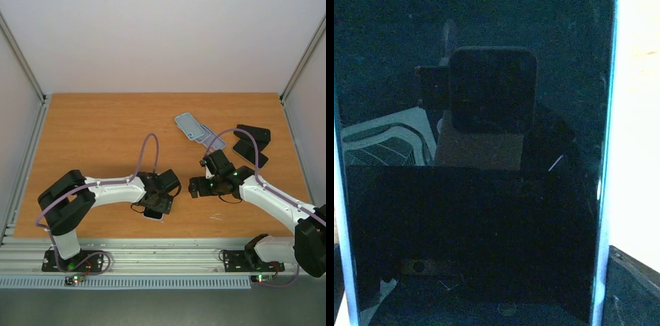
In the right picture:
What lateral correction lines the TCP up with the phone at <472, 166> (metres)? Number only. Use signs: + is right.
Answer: 0.001
